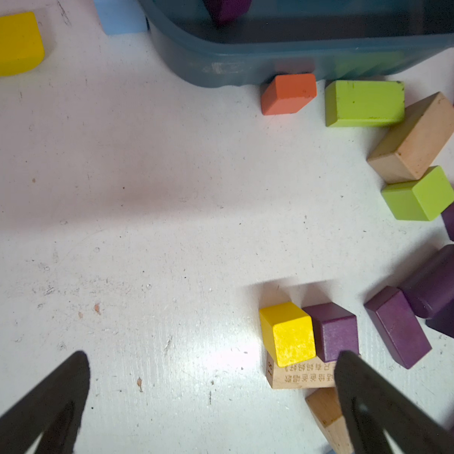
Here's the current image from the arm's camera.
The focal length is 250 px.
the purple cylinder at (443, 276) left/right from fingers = 7.2 in to the right.
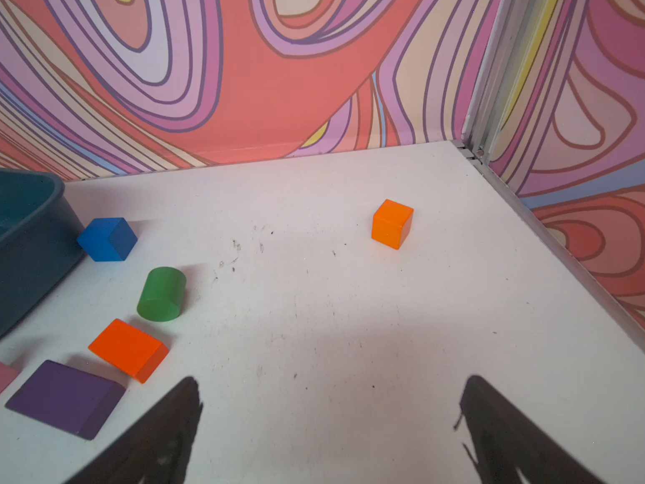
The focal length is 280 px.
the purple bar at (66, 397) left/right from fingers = 6.9 in to the left.
